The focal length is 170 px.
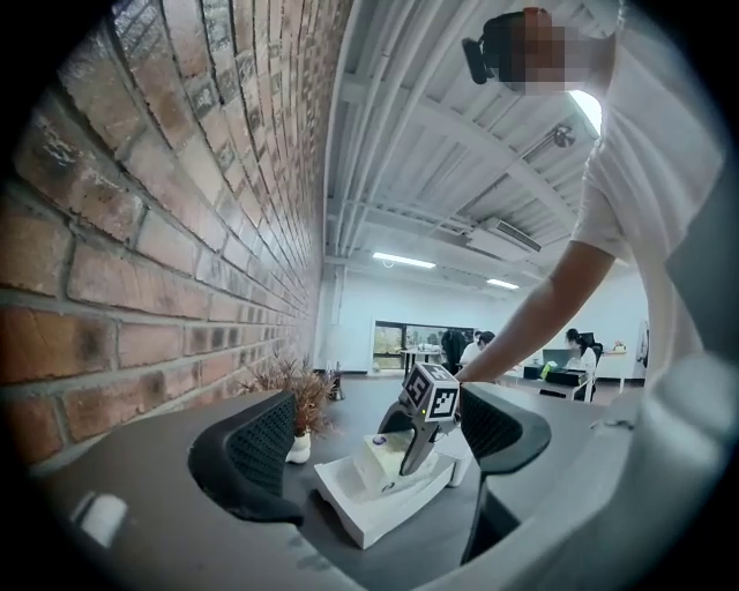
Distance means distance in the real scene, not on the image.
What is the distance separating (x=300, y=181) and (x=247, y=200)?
51.1cm

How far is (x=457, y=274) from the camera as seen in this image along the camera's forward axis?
3900mm

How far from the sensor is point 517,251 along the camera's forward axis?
235.7 centimetres

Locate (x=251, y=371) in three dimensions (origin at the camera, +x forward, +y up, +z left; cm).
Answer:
(45.0, -22.6, 36.9)

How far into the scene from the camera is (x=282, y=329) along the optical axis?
0.814 m

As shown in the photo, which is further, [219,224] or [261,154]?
[261,154]

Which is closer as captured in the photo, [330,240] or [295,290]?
[295,290]

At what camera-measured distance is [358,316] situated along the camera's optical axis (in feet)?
12.583

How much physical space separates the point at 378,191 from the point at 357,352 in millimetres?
3153

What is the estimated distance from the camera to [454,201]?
82.08 inches

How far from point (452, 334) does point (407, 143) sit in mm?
2377

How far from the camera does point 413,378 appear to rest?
28.1 cm

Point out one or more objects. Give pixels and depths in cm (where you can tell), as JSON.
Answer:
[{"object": "pack", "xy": [375, 456], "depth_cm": 22.8}, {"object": "open white box", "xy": [371, 508]}]

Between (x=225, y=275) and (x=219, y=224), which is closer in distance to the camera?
(x=219, y=224)

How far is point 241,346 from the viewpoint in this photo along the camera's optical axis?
0.390 metres

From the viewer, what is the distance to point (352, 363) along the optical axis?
3719mm

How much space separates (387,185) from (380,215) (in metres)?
0.445

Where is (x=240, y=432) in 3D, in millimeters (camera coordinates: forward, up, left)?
(42, -46, 45)
